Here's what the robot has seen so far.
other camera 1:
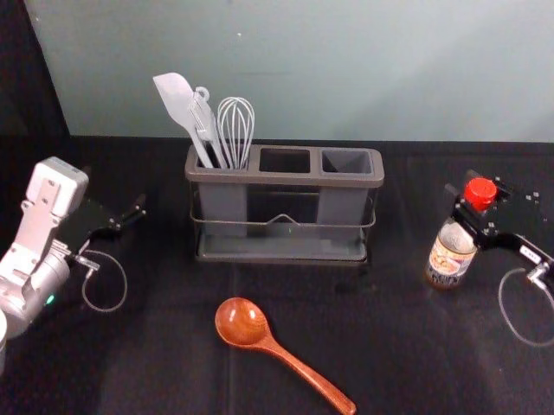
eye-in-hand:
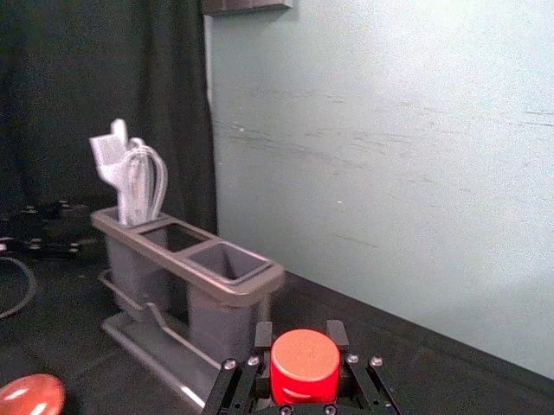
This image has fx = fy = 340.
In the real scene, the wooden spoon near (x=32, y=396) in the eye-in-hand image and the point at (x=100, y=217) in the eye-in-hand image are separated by 0.179 m, point to point.
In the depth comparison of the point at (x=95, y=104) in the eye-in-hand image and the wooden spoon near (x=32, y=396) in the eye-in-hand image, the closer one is the wooden spoon near (x=32, y=396) in the eye-in-hand image.
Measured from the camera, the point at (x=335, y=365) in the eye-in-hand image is 0.116 m away.
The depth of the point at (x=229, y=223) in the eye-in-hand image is 1.127 m.
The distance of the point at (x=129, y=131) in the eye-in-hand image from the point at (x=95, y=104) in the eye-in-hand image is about 0.109 m.
